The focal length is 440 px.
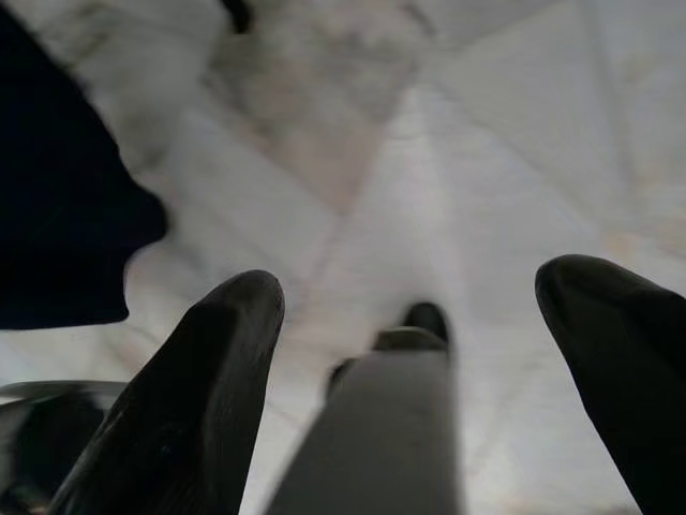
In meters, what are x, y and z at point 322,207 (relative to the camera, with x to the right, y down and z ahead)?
(-0.033, -0.065, 0.626)

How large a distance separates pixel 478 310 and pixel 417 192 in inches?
7.13

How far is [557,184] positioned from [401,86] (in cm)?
25.1

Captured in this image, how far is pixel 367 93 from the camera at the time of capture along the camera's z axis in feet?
2.026

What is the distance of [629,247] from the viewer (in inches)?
22.26

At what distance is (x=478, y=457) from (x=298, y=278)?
0.354m

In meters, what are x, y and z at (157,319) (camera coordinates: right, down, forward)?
(-0.290, 0.103, 0.665)

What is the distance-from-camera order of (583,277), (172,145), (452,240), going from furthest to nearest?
(172,145), (452,240), (583,277)

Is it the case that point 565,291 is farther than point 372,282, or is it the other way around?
point 372,282

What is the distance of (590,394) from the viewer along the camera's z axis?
0.279 ft

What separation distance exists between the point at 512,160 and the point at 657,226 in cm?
20.2

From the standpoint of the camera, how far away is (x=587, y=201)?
57.3 cm

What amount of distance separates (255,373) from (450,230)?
541 mm

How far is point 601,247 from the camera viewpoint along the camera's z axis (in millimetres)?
569

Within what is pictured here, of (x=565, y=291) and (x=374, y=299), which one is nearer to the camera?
(x=565, y=291)

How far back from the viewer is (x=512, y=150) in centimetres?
58.5

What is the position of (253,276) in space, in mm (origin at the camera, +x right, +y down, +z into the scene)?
(-20, 5, 96)

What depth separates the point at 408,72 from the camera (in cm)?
60.7

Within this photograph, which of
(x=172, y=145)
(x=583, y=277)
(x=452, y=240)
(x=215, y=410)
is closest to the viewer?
(x=215, y=410)

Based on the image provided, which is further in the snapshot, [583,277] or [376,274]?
[376,274]

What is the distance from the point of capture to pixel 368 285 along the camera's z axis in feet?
1.998

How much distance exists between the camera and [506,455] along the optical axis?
1.949ft

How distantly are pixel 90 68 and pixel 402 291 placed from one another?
0.782 meters
